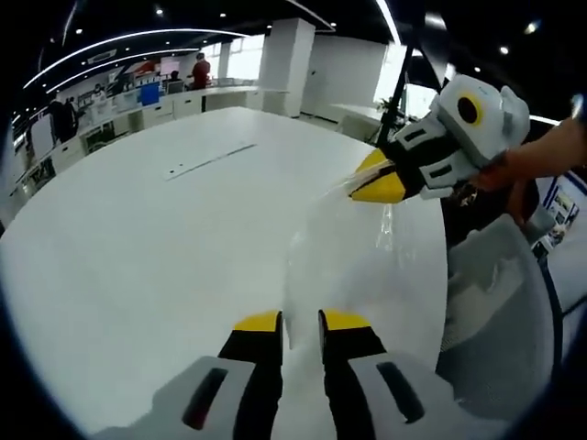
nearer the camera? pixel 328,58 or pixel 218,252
pixel 218,252
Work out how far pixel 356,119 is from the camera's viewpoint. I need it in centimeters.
approx. 201 cm
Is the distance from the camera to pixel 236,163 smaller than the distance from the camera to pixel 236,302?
nope
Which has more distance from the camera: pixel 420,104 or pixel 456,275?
pixel 420,104
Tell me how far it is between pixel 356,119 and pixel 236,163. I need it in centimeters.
approx. 208 cm
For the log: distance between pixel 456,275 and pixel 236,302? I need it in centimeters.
approx. 39 cm
